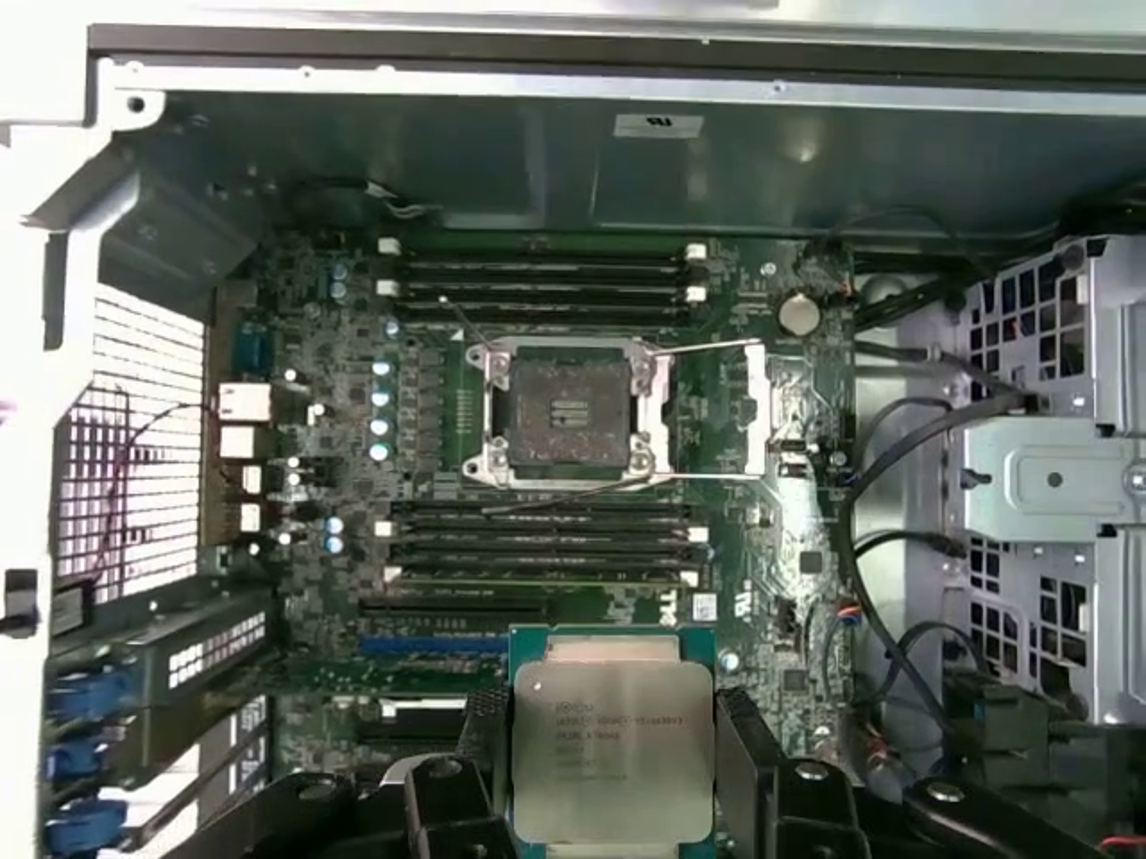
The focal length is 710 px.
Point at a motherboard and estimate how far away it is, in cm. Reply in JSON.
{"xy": [563, 428], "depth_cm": 34.9}
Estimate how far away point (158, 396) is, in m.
0.279
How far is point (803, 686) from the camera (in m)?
0.349
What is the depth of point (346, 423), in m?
0.349
